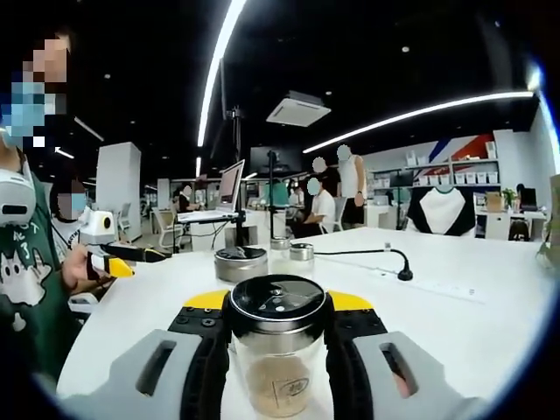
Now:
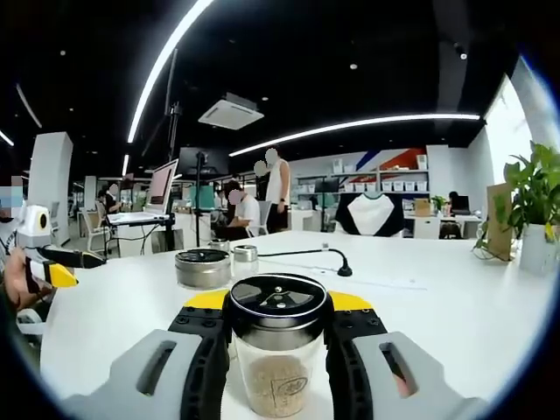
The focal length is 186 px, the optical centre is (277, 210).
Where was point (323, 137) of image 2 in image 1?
[393, 128]
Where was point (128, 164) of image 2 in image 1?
[201, 166]
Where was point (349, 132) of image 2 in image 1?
[417, 121]
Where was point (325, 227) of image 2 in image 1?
[401, 224]
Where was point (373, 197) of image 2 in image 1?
[444, 191]
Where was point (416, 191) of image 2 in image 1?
[487, 183]
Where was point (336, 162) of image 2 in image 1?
[409, 154]
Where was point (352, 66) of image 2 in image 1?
[403, 49]
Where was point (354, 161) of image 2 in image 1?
[427, 152]
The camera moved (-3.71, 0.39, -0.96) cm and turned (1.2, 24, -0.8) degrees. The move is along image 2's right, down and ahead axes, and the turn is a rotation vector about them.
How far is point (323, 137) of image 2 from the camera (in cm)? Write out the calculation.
In image 1: (393, 128)
Lens distortion: too large to triangulate
Depth by eye ≈ 466.3 cm
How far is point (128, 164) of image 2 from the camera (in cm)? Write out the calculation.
In image 1: (201, 166)
Lens distortion: too large to triangulate
Depth by eye ≈ 388.7 cm
